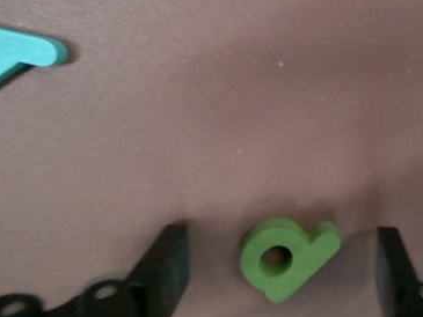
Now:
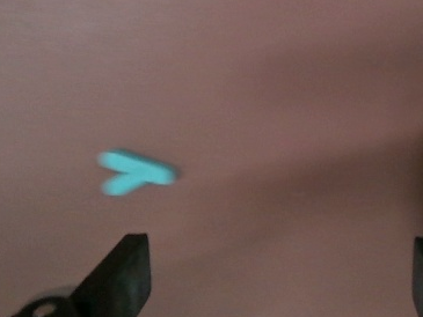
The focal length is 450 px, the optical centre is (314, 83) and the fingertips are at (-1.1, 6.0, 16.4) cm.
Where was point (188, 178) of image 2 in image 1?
[91, 59]
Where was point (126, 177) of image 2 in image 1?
out of view
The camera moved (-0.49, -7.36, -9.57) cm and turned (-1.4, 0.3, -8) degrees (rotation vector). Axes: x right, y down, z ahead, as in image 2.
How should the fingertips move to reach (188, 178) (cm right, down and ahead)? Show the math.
Same point in image 1: (91, 59)
Lens distortion: small
Corrected for the turn = (91, 59) rotated by (1.4, -0.3, 8) degrees = (94, 17)
Parallax in y = 17 − 178 = -161 px
Pixels from centre = 17 − 83 = -66 px
Depth = (focal length × move down − pixels from centre × move ahead) ÷ parallax = (450 × (-7.36) − (-66) × (-9.57)) ÷ (-161) = (-3312 − 631.62) ÷ (-161) = -3943.62 ÷ (-161) = 24.5 cm
Right of the camera = (x − centre x) × depth ÷ focal length = (188 − 314) × 24.5 ÷ 450 = -6.9 cm
Down from the camera = (y − centre y) × depth ÷ focal length = (178 − 83) × 24.5 ÷ 450 = 5.2 cm
Offset = (right, down, depth) − fingertips = (-6.9, 5.2, 24.5) − (-1.1, 6.0, 16.4) = (-5.8, -0.8, 8.1) cm
Between the fingers? no
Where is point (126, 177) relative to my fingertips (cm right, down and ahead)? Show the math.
Same point in image 1: out of view, so can't triangulate
Depth by eye ≈ 23.1 cm
Right of the camera = (x − centre x) × depth ÷ focal length = (126 − 314) × 23.1 ÷ 450 = -9.7 cm
Down from the camera = (y − centre y) × depth ÷ focal length = (177 − 83) × 23.1 ÷ 450 = 4.8 cm
Offset = (right, down, depth) − fingertips = (-9.7, 4.8, 23.1) − (-1.1, 6.0, 16.4) = (-8.6, -1.2, 6.7) cm
Between the fingers? no
